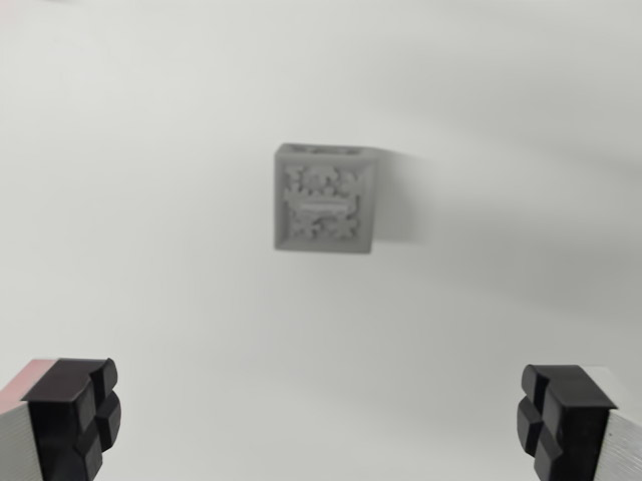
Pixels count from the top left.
- Could you estimate how far the surface at (x=314, y=308) is from the camera?
A: 726 mm
B: 343 mm
- B
- How far away does the surface at (x=182, y=188) sit from the point where this was shot?
A: 484 mm
B: 731 mm
C: 213 mm
D: 321 mm
- D
- What depth does the camera see the surface at (x=452, y=57) at?
A: 298 mm
B: 109 mm
C: 180 mm
- A
- What's the distance between the surface at (x=406, y=46) and the surface at (x=182, y=188)?
A: 99 mm
B: 263 mm
C: 61 mm
D: 161 mm
- D
